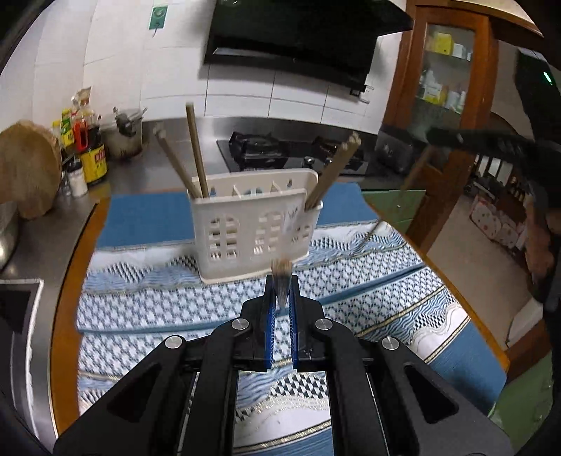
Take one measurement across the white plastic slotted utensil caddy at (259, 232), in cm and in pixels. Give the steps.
True span: about 15.6 cm
Edges: (253, 171), (263, 272)
Apparent span = sqrt((263 - 253)^2 + (272 - 171)^2) = 101 px
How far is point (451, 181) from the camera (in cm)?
96.9
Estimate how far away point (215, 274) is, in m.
0.303
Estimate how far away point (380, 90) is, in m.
1.130
